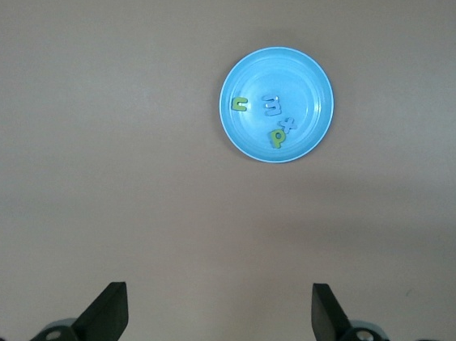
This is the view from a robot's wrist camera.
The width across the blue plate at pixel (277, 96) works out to 19.8 cm.
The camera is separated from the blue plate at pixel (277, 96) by 56.5 cm.
